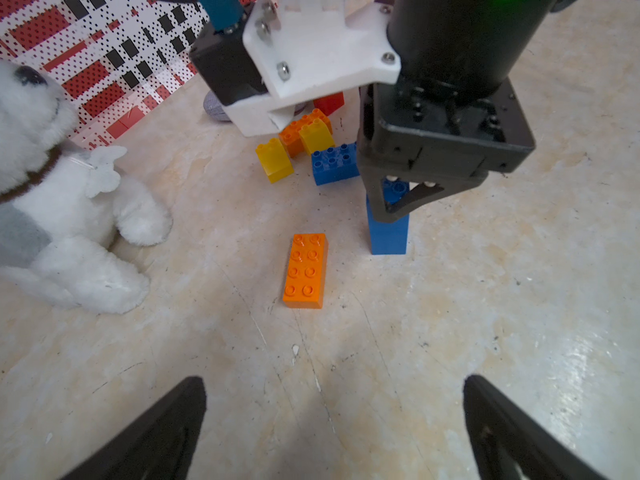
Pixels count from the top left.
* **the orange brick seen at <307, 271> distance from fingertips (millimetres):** 149
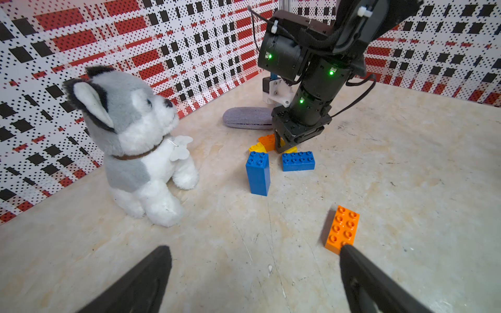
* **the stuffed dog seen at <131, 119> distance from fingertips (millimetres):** 223
